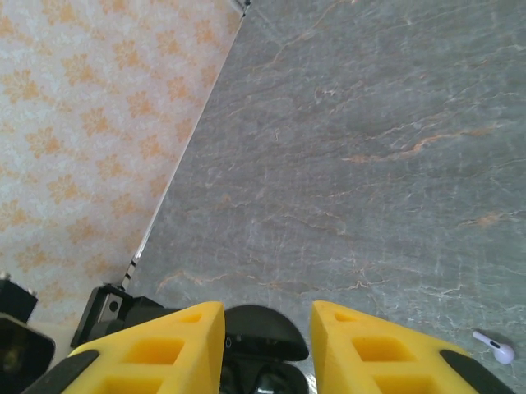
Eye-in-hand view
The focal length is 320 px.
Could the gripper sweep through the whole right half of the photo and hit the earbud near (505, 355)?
yes
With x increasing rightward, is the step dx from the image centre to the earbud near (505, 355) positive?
yes
